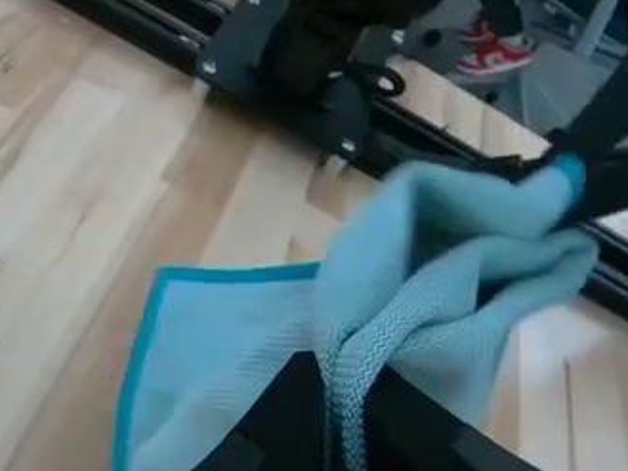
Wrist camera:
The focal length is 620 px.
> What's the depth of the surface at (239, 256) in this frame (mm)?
360 millimeters.
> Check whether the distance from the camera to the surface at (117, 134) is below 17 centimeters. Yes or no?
No.
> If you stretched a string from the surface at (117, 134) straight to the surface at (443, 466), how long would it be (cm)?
34.6 centimeters.
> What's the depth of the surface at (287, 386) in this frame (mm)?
87 millimeters.
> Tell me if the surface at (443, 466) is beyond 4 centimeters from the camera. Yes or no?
Yes.
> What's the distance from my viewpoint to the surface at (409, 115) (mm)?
502 millimeters.
